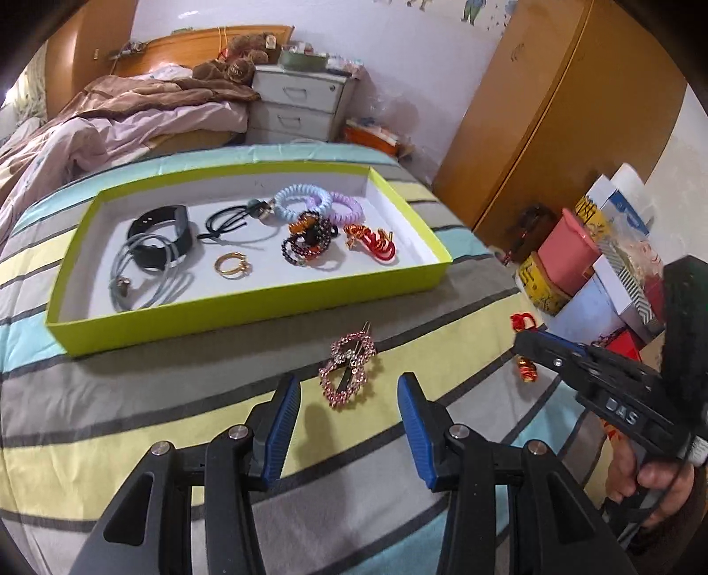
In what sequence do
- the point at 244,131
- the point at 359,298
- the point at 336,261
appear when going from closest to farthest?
1. the point at 359,298
2. the point at 336,261
3. the point at 244,131

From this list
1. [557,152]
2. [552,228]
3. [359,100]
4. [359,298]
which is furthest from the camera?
[359,100]

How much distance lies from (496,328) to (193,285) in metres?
0.24

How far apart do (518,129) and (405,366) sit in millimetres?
908

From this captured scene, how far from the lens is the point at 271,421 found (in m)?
0.08

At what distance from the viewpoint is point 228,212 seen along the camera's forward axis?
0.21m

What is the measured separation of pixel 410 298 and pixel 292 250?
97 mm

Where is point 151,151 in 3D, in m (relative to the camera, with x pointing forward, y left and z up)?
(0.535, 0.589, 0.466)

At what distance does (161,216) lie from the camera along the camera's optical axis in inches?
6.92

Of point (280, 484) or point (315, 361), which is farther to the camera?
point (315, 361)

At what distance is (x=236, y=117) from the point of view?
81.0cm

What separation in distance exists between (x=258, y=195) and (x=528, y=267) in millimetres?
901

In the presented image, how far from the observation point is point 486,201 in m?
0.80

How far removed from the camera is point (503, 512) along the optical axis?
0.12 meters

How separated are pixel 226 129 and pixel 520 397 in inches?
46.39

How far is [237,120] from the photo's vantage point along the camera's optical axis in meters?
0.82

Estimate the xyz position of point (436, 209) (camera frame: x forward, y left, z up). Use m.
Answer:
(0.314, -0.107, 0.125)

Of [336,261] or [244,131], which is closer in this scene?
[336,261]

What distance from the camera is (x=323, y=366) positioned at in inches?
6.04

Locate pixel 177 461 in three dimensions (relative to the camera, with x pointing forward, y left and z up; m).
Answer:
(0.063, 0.055, -0.048)

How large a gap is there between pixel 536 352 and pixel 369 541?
154mm

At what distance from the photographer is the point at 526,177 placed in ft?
2.19

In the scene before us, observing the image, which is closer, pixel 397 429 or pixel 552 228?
pixel 397 429
